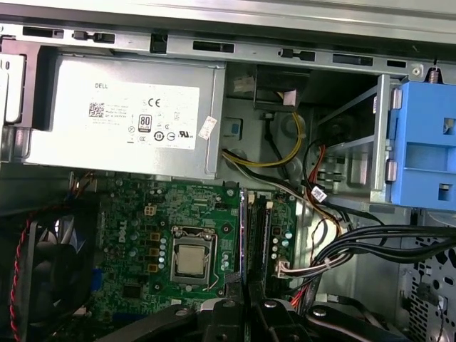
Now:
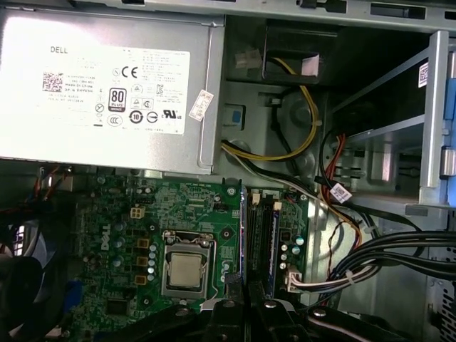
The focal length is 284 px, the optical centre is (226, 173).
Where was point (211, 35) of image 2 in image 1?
[215, 75]
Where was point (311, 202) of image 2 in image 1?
[298, 202]
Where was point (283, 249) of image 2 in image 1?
[275, 241]
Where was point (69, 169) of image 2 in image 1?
[91, 173]
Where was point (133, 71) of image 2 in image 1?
[157, 102]
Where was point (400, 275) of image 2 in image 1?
[376, 266]
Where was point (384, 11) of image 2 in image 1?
[342, 60]
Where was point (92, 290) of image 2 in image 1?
[110, 277]
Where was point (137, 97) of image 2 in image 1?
[160, 121]
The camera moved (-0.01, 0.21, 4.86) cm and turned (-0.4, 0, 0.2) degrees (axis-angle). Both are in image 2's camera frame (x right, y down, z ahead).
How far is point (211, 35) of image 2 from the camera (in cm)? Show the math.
Match in image 1: (215, 75)
Lens distortion: small
Corrected for the turn = (215, 75) rotated by (0.4, 0, -0.2) degrees = (215, 73)
Parallax in y = 73 - 35 = 38 px
Pixels from centre = 73 - 173 = -100 px
Depth = (focal length × move down - pixels from centre × move ahead) / parallax = (284 × 0.21 - (-100) × 4.86) / 38 = (59.64 - (-486)) / 38 = 545.64 / 38 = 14.4 cm
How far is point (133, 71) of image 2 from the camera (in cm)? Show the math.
Match in image 1: (157, 102)
Lens distortion: small
Corrected for the turn = (157, 102) rotated by (0.4, 0, -0.2) degrees = (157, 100)
Parallax in y = 100 - 71 = 29 px
Pixels from centre = 100 - 173 = -73 px
Depth = (focal length × move down - pixels from centre × move ahead) / parallax = (284 × 0.21 - (-73) × 4.86) / 29 = (59.64 - (-354.78)) / 29 = 414.42 / 29 = 14.3 cm
